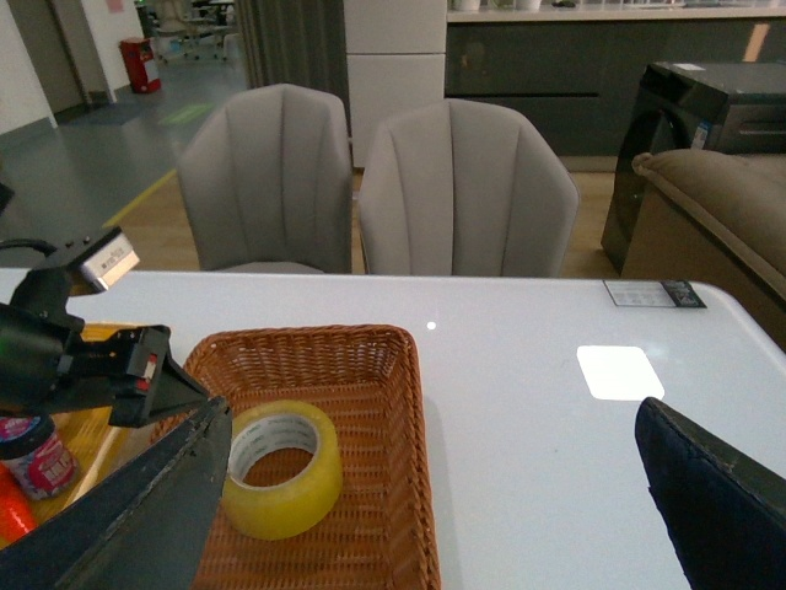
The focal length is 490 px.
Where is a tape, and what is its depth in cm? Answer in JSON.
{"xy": [283, 510], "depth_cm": 38.3}
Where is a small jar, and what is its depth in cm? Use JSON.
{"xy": [44, 467], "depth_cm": 43.9}
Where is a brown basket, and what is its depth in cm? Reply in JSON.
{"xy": [356, 371], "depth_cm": 57.0}
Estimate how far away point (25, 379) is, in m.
0.272
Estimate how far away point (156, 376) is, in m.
0.316
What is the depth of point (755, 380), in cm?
61.6
